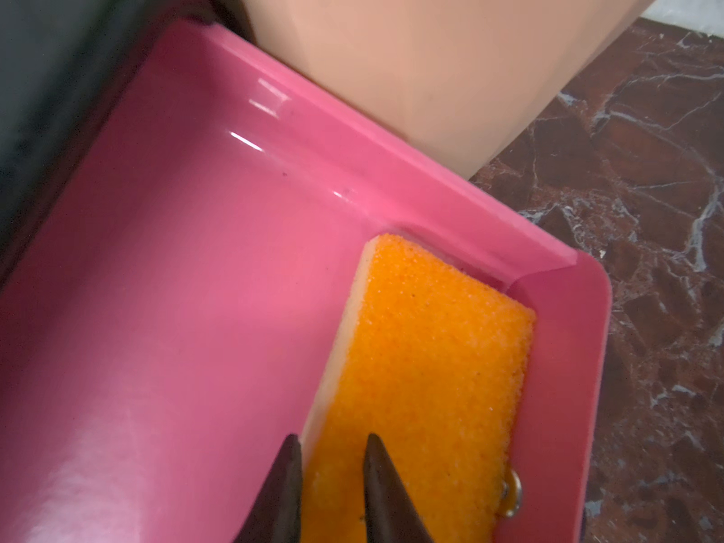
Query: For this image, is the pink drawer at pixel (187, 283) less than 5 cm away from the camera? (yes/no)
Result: No
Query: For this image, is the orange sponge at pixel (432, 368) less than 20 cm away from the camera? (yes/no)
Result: Yes
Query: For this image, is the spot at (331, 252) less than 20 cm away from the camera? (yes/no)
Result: Yes
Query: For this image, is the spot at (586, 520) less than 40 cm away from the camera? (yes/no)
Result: Yes
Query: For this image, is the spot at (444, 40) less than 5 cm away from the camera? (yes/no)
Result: No
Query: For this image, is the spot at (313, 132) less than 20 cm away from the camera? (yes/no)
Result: Yes
